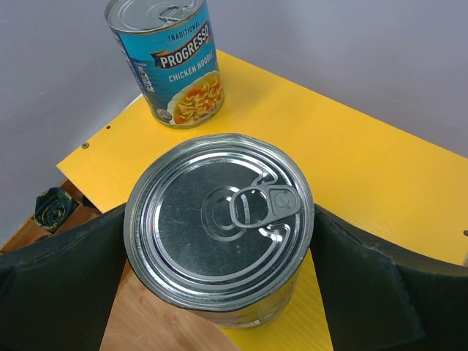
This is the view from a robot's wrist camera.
> in the photo, does the Progresso Chicken Noodle can at pixel (172, 62) have to go down or up to get to the silver-topped can at pixel (219, 230)?
Down
> Seen from the camera, does the Progresso Chicken Noodle can at pixel (172, 62) have to move closer or farther to get over to the silver-topped can at pixel (219, 230)?
Closer
> If the goal is clearance from the Progresso Chicken Noodle can at pixel (172, 62), is the correct sideways move for the gripper right or left?
Right
